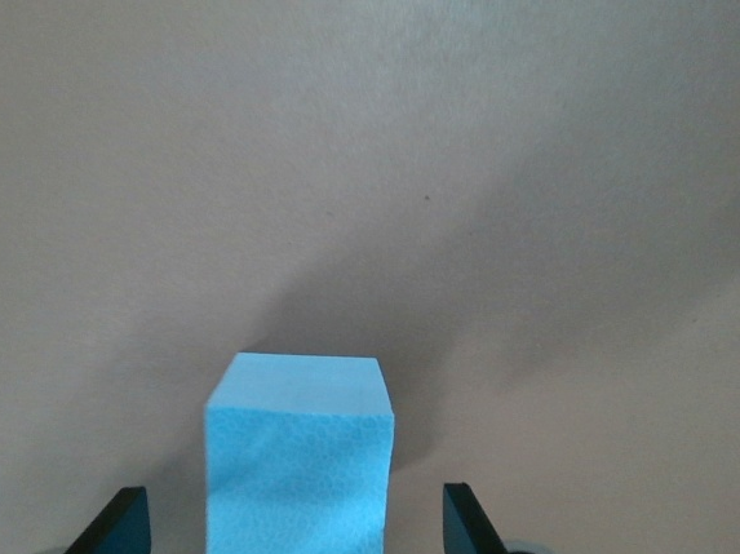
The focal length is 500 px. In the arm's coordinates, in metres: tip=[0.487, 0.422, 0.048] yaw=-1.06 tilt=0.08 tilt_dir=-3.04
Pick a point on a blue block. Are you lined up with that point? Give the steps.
Blue block: at (300, 471)
Where the gripper would land: (297, 493)
Gap right in the image ≈ 0.003 m
Gap up in the image ≈ 0.020 m
Image right, in the arm's axes = (cos(yaw), sin(yaw)) = (cos(-1.06), sin(-1.06)) = (0.489, -0.872)
Image up, in the arm's axes = (-sin(yaw), cos(yaw)) = (0.872, 0.489)
Move = gap right * image right + gap up * image up = 0.003 * (0.489, -0.872) + 0.020 * (0.872, 0.489) = (0.019, 0.007) m
Goal = tip + move = (0.487, 0.422) + (0.019, 0.007) = (0.506, 0.429) m
Distance to move = sqrt(0.019^2 + 0.007^2) = 0.02025 m
Lined up (within 0.02 m)? 0.02025 >= 0.02, so no
